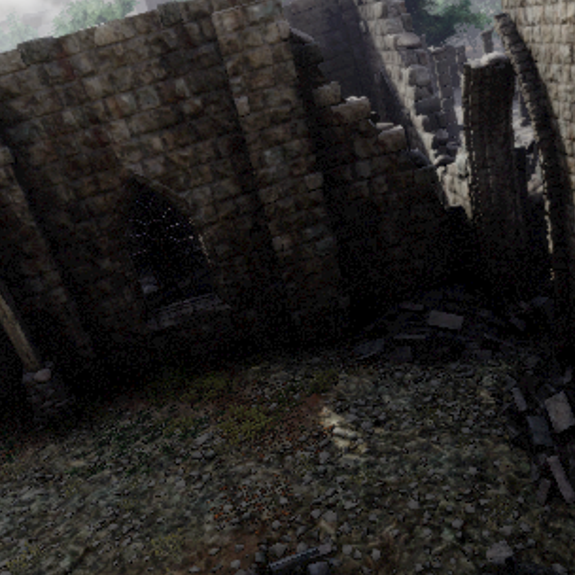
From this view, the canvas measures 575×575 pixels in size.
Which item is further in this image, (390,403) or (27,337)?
(27,337)

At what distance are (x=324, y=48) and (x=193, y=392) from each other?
13.8m

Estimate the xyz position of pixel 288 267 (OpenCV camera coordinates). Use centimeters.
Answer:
(10, -42, 1321)

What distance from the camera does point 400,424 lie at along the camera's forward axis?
10.4 meters

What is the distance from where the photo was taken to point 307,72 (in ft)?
39.7

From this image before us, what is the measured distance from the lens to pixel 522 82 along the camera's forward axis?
29.0 feet

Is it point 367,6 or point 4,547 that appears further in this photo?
point 367,6

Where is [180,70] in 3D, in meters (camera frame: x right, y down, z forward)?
(-1.92, -4.08, 11.88)

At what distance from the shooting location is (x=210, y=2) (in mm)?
11491

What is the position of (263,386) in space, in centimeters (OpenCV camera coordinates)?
(-41, 206, 1262)

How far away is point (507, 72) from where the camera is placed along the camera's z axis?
36.1 feet

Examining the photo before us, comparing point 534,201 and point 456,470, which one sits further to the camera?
point 534,201

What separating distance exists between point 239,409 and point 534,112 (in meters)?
7.36

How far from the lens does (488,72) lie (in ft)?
35.5

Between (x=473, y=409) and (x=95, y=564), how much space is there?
21.1 feet

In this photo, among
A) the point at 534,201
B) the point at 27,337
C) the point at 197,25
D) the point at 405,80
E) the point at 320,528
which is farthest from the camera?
the point at 405,80

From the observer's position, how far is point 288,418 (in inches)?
445

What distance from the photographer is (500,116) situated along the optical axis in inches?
449

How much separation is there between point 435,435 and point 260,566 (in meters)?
3.51

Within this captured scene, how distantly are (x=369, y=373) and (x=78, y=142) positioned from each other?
7229 mm

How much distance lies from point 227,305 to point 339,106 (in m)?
4.91

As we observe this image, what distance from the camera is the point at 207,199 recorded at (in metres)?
12.8

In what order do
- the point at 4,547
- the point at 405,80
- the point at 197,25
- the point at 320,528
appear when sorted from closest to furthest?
the point at 320,528 → the point at 4,547 → the point at 197,25 → the point at 405,80
